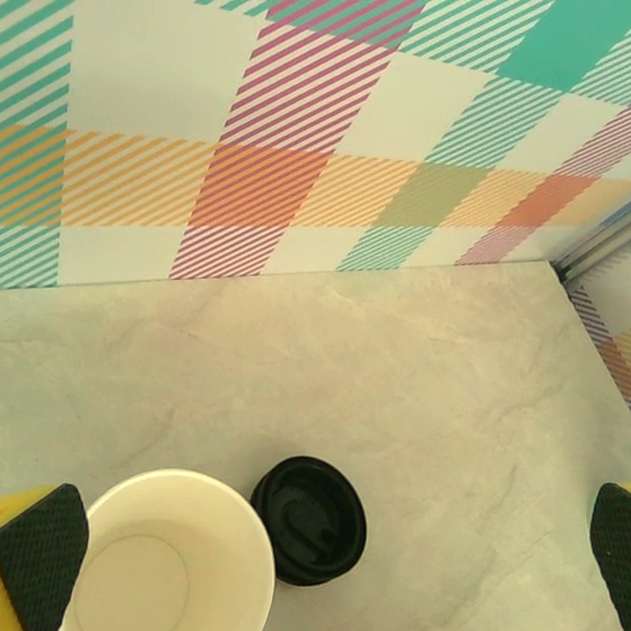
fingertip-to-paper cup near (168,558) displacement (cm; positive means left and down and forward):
9.8, 19.1, 14.4
